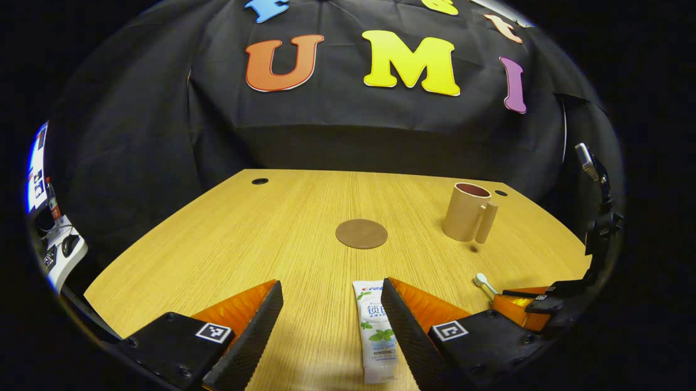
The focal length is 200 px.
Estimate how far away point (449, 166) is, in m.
0.62
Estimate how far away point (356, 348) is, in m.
0.14
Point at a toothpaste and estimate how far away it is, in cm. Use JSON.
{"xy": [379, 351], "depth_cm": 12.4}
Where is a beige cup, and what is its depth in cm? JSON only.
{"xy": [471, 208], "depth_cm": 26.1}
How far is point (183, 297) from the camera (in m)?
0.17
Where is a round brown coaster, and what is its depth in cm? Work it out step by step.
Pixel: (359, 231)
Edge pixels: (336, 234), (387, 234)
Size in pixels = 387 - 336 = 51 px
Real size ~ 8.6 cm
Distance from the camera = focal length * real size / size in pixels = 200 * 8.6 / 51 = 33.7 cm
